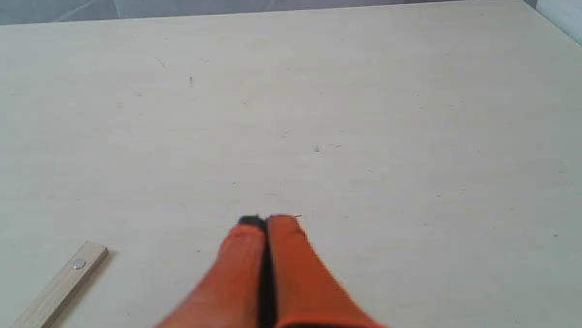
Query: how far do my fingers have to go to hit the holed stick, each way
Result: left by 13.7cm, down by 14.4cm and forward by 14.3cm
